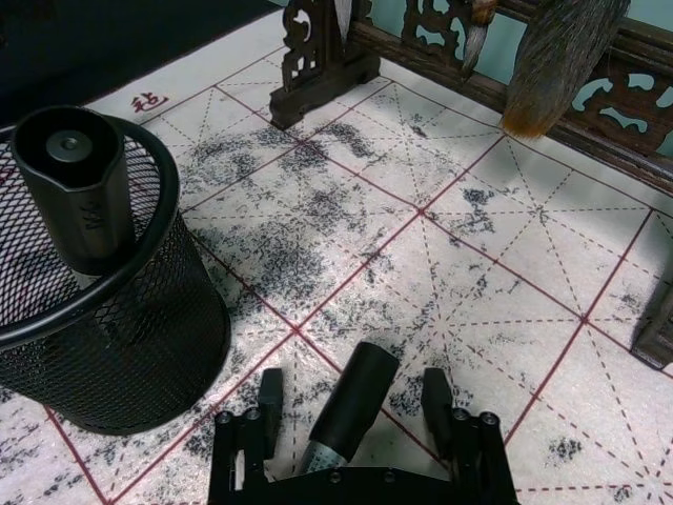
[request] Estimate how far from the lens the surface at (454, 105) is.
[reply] 11.9 inches.
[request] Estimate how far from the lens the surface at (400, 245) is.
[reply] 8.9 inches.
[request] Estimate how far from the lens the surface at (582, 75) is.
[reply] 6.3 inches.
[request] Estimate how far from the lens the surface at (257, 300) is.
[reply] 8.2 inches.
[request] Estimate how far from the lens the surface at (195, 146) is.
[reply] 10.9 inches.
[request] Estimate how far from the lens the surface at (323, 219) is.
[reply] 9.4 inches.
